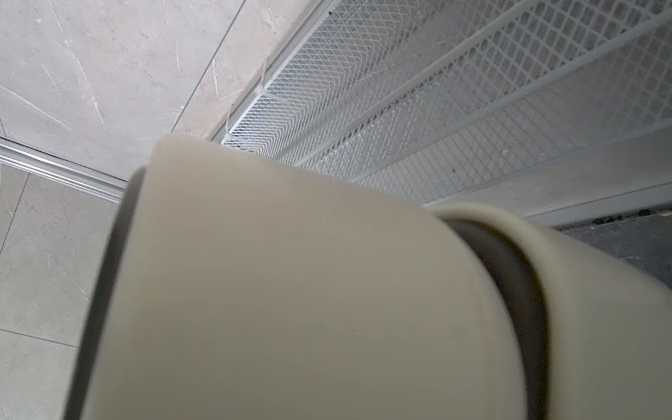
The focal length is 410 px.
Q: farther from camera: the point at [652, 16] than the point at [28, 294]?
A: nope
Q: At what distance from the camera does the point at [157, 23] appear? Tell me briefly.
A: The distance from the camera to the point at [157, 23] is 35.7 cm.
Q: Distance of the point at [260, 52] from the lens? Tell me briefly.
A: The camera is separated from the point at [260, 52] by 39.2 cm.
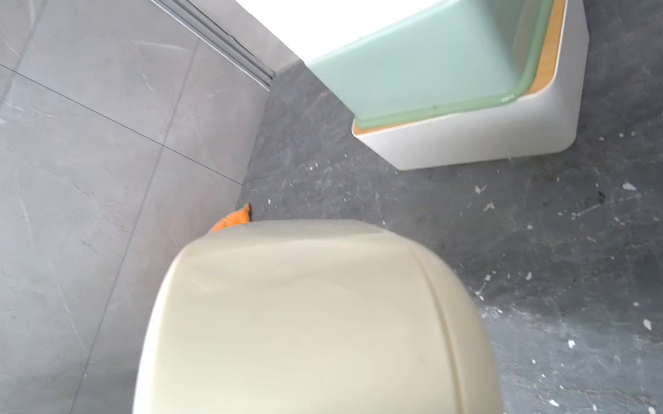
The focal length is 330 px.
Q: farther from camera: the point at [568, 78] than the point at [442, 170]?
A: nope
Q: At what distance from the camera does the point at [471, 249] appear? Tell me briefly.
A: The distance from the camera to the point at [471, 249] is 34.4 cm.
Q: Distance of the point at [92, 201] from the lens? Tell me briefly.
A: The camera is separated from the point at [92, 201] by 66.0 cm.
